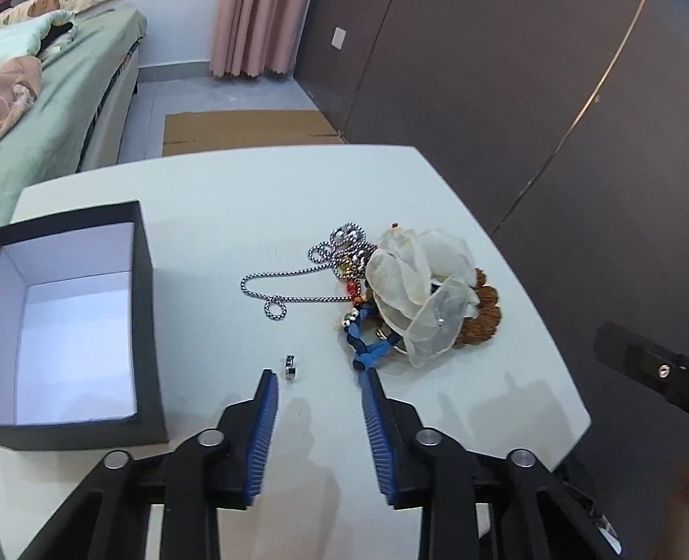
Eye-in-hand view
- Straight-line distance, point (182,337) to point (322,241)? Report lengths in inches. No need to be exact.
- Around 5 in
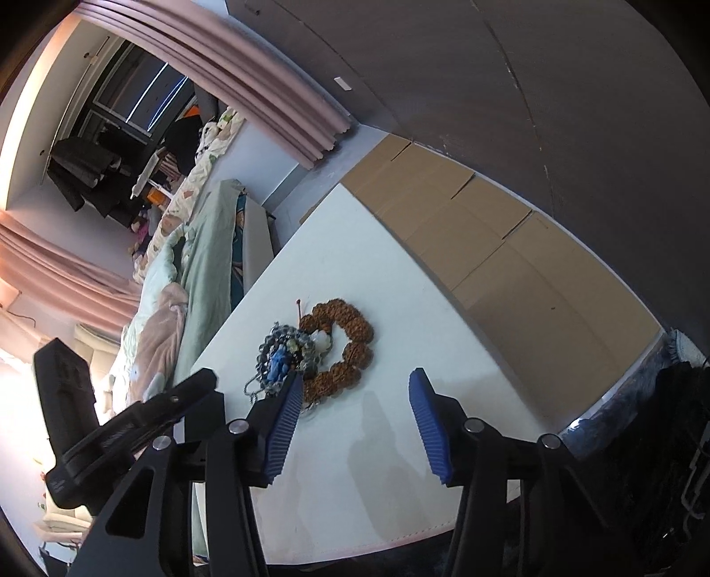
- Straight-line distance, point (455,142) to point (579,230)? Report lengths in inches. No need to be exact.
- Around 19 in
